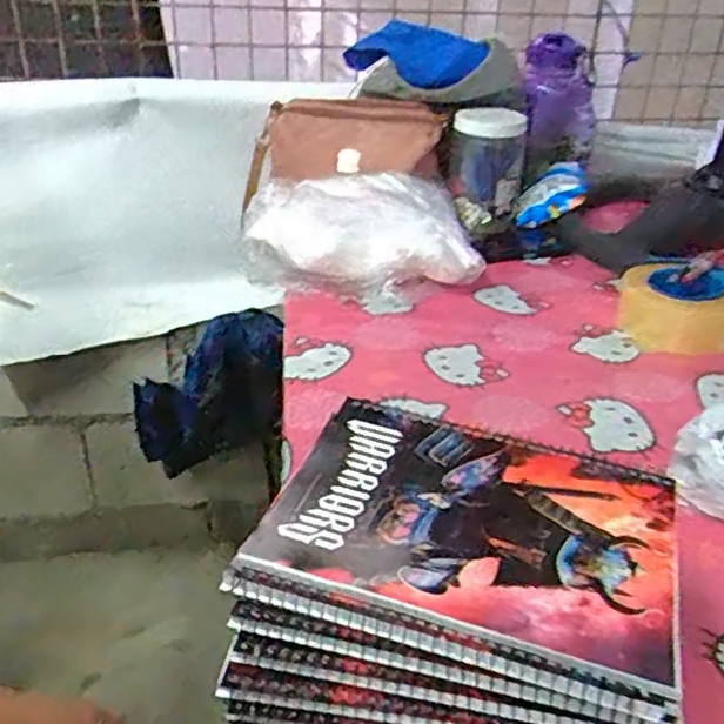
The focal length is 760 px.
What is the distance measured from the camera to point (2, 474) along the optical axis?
1.38m

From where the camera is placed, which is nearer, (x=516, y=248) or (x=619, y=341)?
(x=619, y=341)

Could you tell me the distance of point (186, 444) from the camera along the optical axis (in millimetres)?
1334

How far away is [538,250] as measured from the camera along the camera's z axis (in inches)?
41.91

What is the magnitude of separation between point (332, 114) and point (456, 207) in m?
0.22

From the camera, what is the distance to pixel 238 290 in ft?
4.19

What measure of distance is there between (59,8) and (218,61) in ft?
0.79

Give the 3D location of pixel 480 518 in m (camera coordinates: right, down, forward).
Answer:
(0.062, 0.082, 0.396)

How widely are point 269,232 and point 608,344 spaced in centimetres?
40.4

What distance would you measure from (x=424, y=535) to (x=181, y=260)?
95.2 cm

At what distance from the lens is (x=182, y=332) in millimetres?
1305

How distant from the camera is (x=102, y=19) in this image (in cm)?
113.9

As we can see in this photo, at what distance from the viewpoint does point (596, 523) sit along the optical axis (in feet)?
1.31

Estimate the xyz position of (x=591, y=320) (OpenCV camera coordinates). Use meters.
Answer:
(0.257, -0.047, 0.848)

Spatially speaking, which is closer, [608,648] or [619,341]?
[608,648]

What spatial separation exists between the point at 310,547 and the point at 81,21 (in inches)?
41.49

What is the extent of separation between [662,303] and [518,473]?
0.45 meters

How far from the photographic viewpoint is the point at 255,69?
1179 millimetres

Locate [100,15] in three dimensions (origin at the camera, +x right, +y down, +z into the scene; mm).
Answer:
(-392, -519, 1139)

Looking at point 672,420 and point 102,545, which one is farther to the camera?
point 102,545

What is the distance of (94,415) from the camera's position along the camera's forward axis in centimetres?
133.4

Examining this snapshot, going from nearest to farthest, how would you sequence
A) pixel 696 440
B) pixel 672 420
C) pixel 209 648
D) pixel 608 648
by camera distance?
pixel 608 648 → pixel 696 440 → pixel 672 420 → pixel 209 648

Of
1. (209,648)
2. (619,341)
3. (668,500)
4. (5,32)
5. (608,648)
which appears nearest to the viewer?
(608,648)
